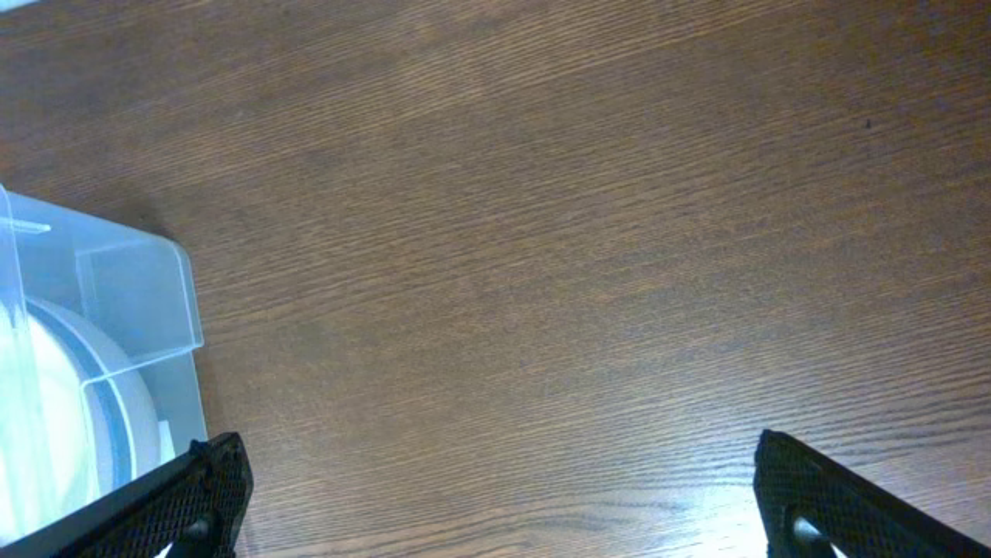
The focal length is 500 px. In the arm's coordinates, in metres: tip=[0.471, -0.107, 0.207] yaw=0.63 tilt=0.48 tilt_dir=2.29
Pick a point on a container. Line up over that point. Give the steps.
Container: pixel (101, 332)
Where the gripper would land: (509, 351)
Error right in the picture ≈ -0.246 m
Error up in the picture ≈ 0.011 m
Picture right, in the arm's axes = (cos(yaw), sin(yaw)) = (cos(0.63), sin(0.63)) = (0.808, 0.589)
Picture up, in the arm's axes = (-sin(yaw), cos(yaw)) = (-0.589, 0.808)
Move = error right · picture right + error up · picture up = -0.246 · (0.808, 0.589) + 0.011 · (-0.589, 0.808) = (-0.205, -0.136) m
Target = tip + move = (0.471, -0.107) + (-0.205, -0.136) = (0.266, -0.243) m
Length of the move = √((-0.205)² + (-0.136)²) = 0.246 m
Lined up to begin with (within 0.02 m)? 0.246 ≥ 0.02, so no
